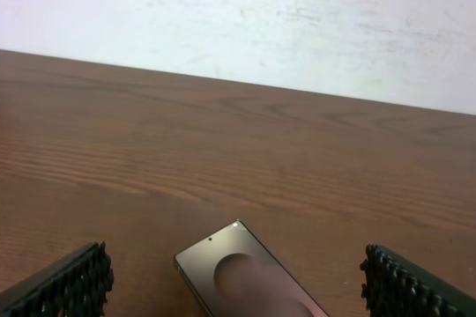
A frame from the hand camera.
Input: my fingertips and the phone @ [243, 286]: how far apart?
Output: 16.8 cm
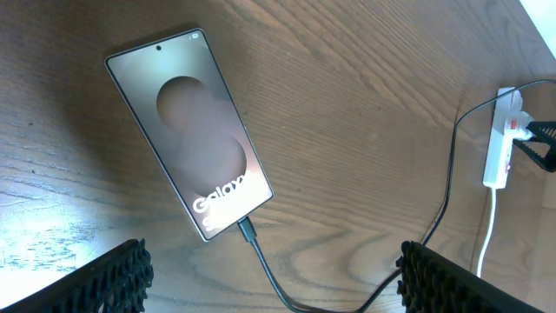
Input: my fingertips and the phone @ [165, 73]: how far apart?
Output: 17.8 cm
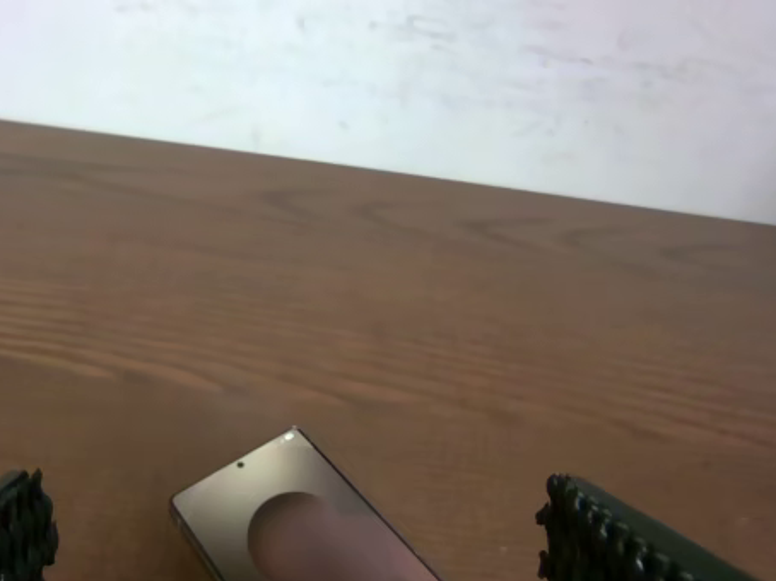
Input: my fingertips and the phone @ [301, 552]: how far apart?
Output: 16.9 cm
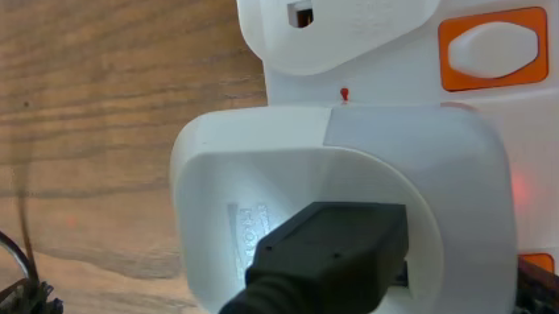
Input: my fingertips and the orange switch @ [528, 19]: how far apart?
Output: 8.3 cm
